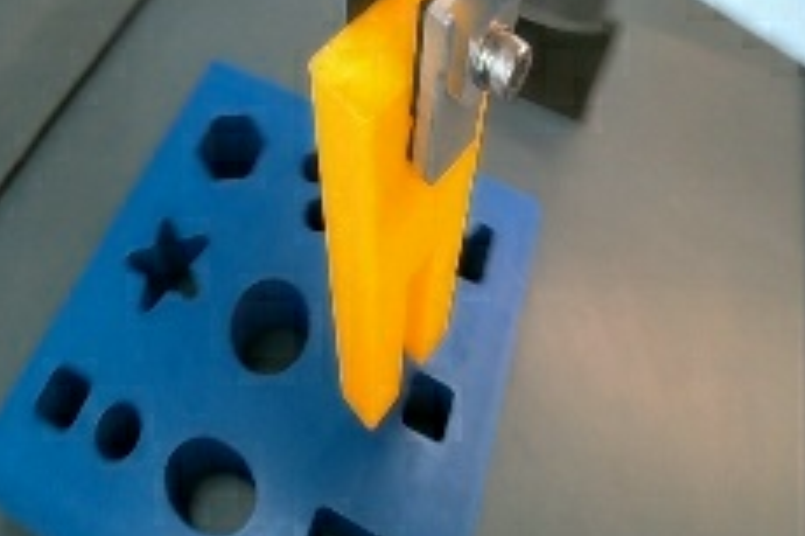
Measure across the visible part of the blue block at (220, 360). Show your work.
True span ~ 22.6 cm
Edges: (73, 296), (483, 475)
Span in the image = sqrt((483 - 73)**2 + (475 - 296)**2) = 447 px
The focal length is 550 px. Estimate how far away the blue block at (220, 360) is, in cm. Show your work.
Depth = focal length * true span / span in the image = 550 * 22.6 / 447 = 27.8 cm
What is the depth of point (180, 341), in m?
0.287
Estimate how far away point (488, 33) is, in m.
0.116
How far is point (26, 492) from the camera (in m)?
0.253
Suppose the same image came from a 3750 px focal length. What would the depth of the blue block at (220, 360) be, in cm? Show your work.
Depth = focal length * true span / span in the image = 3750 * 22.6 / 447 = 189.6 cm
